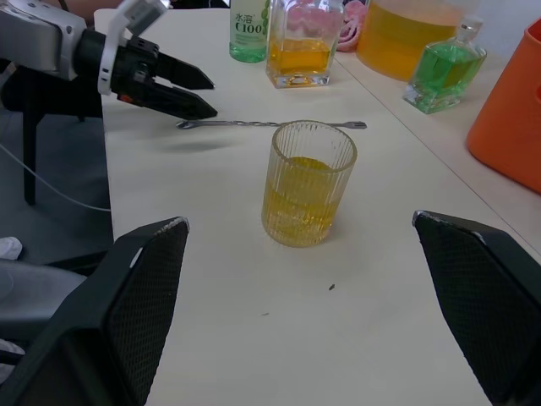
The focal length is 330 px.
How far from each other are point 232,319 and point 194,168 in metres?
0.172

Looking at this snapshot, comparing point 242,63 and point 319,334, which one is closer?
point 319,334

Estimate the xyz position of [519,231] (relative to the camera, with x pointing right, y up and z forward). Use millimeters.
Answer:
(270, -33, 354)

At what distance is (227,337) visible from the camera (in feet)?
0.796

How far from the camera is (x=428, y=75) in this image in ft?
1.601

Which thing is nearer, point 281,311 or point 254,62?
point 281,311

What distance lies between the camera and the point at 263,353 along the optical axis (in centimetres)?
23.8

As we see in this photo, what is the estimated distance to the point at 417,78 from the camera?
505mm

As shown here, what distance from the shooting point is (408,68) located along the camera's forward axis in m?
0.563

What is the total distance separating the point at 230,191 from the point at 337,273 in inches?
5.30

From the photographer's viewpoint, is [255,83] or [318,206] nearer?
[318,206]

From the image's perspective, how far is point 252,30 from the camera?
1.692 ft

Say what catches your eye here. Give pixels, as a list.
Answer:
- glass (308, 182)

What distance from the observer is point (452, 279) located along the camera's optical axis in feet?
0.277

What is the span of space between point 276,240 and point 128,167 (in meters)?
0.173

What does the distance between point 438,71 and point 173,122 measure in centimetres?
38.0

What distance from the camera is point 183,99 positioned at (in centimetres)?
34.2

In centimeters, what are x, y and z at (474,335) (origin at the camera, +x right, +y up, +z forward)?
(4.7, -3.1, 7.6)
